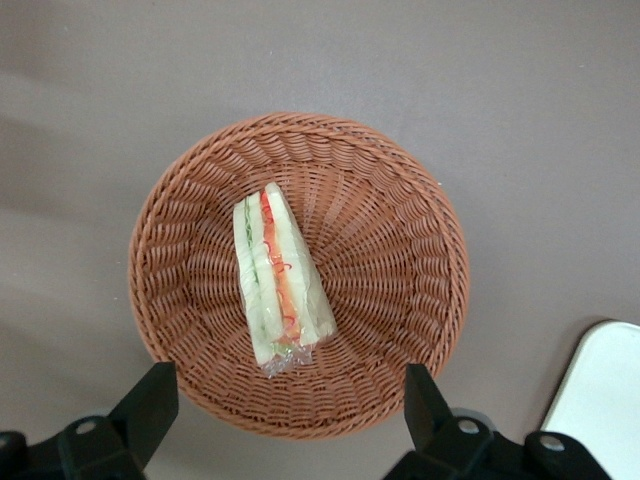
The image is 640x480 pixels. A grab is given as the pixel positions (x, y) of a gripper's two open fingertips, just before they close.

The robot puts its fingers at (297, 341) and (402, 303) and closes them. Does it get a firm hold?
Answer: No

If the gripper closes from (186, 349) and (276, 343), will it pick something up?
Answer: No

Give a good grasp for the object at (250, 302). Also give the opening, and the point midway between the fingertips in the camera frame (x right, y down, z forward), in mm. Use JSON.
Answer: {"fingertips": [[226, 315], [331, 290]], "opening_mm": 81, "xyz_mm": [-33, 43, 287]}

